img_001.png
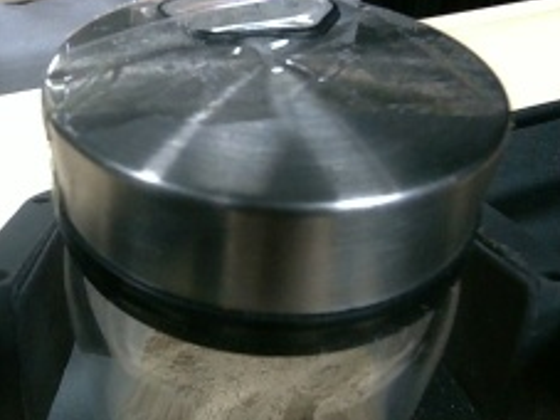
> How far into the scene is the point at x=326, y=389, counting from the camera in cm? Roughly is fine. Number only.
7
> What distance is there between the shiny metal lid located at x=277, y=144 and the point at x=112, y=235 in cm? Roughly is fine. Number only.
2
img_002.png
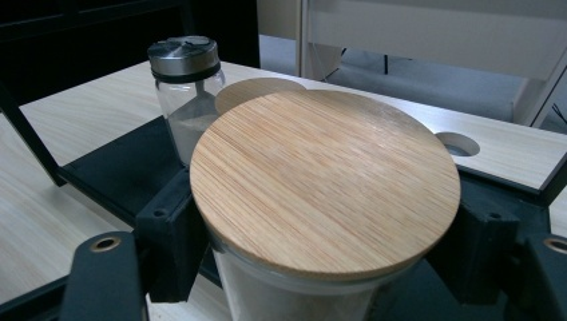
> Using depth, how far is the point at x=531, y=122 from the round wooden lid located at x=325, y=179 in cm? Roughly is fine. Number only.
173
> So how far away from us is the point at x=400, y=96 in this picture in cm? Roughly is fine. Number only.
186
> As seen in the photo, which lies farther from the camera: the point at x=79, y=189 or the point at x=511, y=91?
point at x=511, y=91
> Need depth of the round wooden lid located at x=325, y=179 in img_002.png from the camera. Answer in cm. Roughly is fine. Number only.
6
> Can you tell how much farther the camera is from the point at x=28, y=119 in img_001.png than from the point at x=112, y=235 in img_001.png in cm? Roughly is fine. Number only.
24
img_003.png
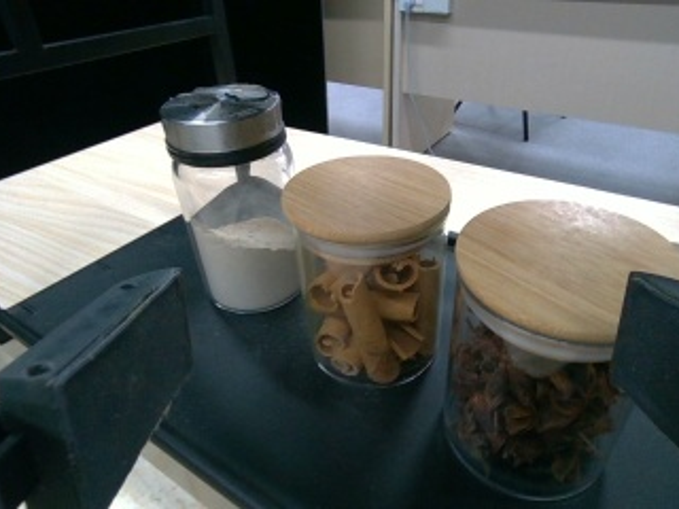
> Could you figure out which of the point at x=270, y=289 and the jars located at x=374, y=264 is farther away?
point at x=270, y=289
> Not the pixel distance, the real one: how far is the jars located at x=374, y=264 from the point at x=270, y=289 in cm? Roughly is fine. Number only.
9
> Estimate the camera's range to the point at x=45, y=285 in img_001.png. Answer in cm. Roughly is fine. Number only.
7
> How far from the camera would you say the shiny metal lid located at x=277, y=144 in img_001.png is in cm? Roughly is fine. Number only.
5
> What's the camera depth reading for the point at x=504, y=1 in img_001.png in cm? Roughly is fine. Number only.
121
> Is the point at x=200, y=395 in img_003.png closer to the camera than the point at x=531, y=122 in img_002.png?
Yes.
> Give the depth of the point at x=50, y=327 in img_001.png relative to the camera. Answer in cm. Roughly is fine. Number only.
8
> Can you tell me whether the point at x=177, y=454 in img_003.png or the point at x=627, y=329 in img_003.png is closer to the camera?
point at x=627, y=329 in img_003.png
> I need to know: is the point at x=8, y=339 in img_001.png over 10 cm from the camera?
No.
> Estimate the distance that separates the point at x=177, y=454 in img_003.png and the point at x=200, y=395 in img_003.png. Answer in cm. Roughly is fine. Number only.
3
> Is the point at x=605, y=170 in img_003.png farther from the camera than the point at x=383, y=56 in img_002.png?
No.
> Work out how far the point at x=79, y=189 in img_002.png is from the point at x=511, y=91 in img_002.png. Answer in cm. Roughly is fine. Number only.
239
